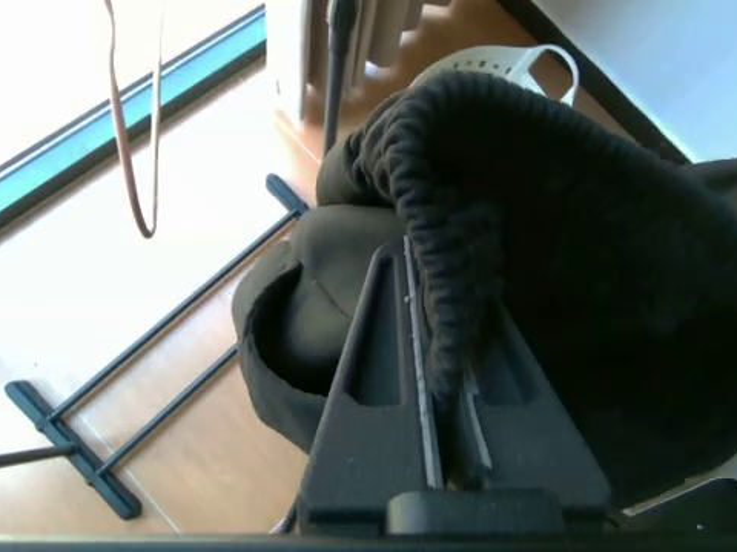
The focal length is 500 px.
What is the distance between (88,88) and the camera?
4.371 ft

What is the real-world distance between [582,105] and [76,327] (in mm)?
1510

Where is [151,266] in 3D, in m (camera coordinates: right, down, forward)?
(-0.539, -0.024, 1.256)

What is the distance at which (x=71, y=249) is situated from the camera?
4.098 feet

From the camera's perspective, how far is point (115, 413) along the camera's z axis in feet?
3.79

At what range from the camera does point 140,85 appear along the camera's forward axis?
1347mm

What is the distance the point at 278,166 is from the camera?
1365mm

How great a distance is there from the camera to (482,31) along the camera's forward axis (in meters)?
1.52

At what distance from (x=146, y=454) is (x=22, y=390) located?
30.8cm

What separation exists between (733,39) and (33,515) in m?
1.89

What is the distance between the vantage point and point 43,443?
111.0 cm

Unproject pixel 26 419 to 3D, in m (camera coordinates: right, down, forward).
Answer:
(-0.759, 0.320, 1.126)

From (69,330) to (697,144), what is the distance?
1.69m

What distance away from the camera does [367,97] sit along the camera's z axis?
141.4 cm

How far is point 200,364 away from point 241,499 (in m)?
0.33

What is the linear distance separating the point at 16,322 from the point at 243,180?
0.63 meters

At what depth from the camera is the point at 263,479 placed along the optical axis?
1161 millimetres

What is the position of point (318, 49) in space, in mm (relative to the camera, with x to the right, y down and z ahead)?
(-116, -527, 1165)
